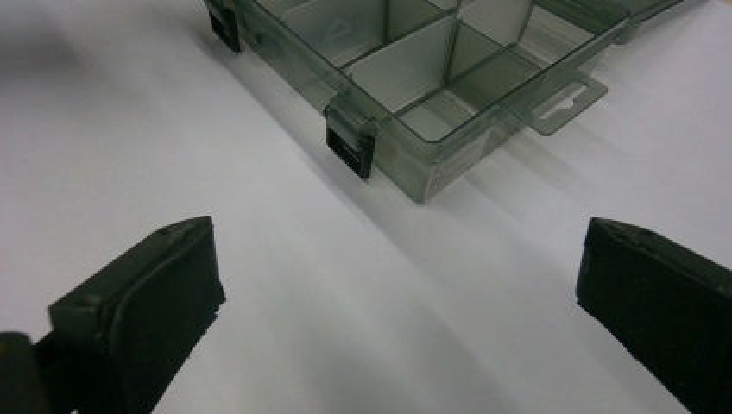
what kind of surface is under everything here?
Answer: It's a plain, smooth white surface, like a tabletop.
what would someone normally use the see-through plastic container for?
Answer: It's for storing and sorting small parts or items in separate compartments.
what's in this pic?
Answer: A wrist-camera view of two black gripper fingers with a translucent grey-green compartment box ahead of them on a white surface.
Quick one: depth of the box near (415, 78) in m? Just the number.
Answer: 0.182
